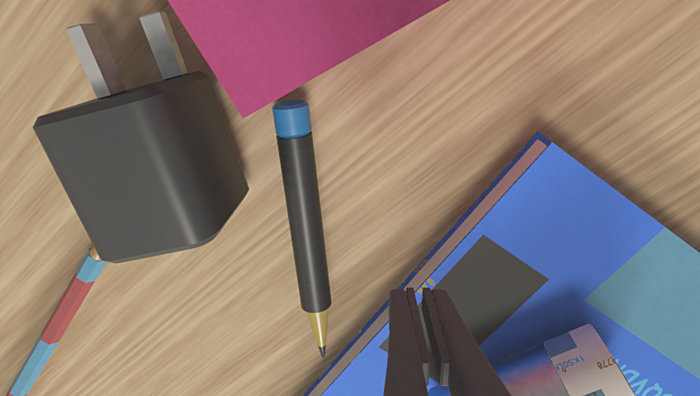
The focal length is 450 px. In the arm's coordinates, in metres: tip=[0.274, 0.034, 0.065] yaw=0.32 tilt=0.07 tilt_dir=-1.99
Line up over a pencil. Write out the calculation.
Pencil: at (58, 322)
Where the gripper would land: (403, 190)
Offset right in the image: about -0.137 m
Offset up in the image: about -0.058 m
Image right, in the arm's axes = (cos(yaw), sin(yaw)) = (cos(0.32), sin(0.32)) = (0.949, 0.315)
Image up, in the arm's axes = (-sin(yaw), cos(yaw)) = (-0.315, 0.949)
Move = offset right * image right + offset up * image up = -0.137 * (0.949, 0.315) + (-0.058) * (-0.315, 0.949) = (-0.112, -0.098) m
New position = tip + move = (0.274, 0.034) + (-0.112, -0.098) = (0.162, -0.064) m
Distance to move = sqrt((-0.112)^2 + (-0.098)^2) = 0.149 m
Lined up already (within 0.02 m)? 0.149 >= 0.02, so no
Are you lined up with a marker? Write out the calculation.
Marker: at (304, 212)
Where the gripper would land: (403, 190)
Offset right in the image: about -0.034 m
Offset up in the image: about -0.004 m
Image right, in the arm's axes = (cos(yaw), sin(yaw)) = (cos(0.32), sin(0.32)) = (0.949, 0.315)
Image up, in the arm's axes = (-sin(yaw), cos(yaw)) = (-0.315, 0.949)
Move = offset right * image right + offset up * image up = -0.034 * (0.949, 0.315) + (-0.004) * (-0.315, 0.949) = (-0.031, -0.015) m
New position = tip + move = (0.274, 0.034) + (-0.031, -0.015) = (0.243, 0.019) m
Distance to move = sqrt((-0.031)^2 + (-0.015)^2) = 0.034 m
Lined up (within 0.02 m)? 0.034 >= 0.02, so no
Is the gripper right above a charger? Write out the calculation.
Charger: at (144, 152)
Where the gripper would land: (403, 190)
Offset right in the image: about -0.067 m
Offset up in the image: about 0.026 m
Image right, in the arm's axes = (cos(yaw), sin(yaw)) = (cos(0.32), sin(0.32)) = (0.949, 0.315)
Image up, in the arm's axes = (-sin(yaw), cos(yaw)) = (-0.315, 0.949)
Move = offset right * image right + offset up * image up = -0.067 * (0.949, 0.315) + 0.026 * (-0.315, 0.949) = (-0.072, 0.004) m
New position = tip + move = (0.274, 0.034) + (-0.072, 0.004) = (0.202, 0.038) m
Distance to move = sqrt((-0.072)^2 + 0.004^2) = 0.072 m
Lined up (within 0.02 m)? 0.072 >= 0.02, so no
